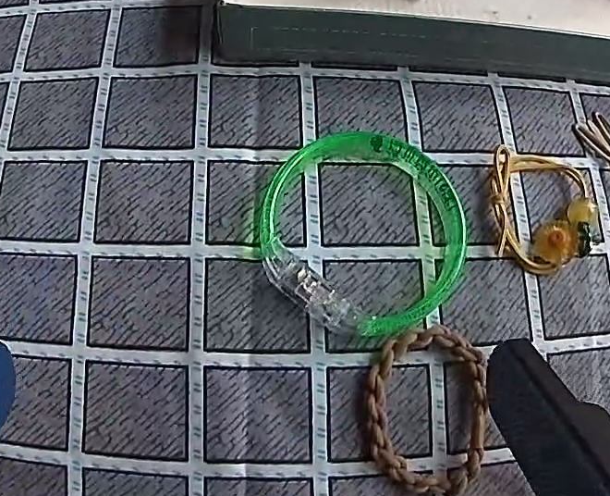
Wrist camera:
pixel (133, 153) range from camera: 21.6 centimeters
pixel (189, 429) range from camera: 18.8 centimeters
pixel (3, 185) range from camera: 20.7 centimeters
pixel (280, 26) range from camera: 20.8 centimeters
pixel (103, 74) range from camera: 22.5 centimeters
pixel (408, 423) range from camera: 19.6 centimeters
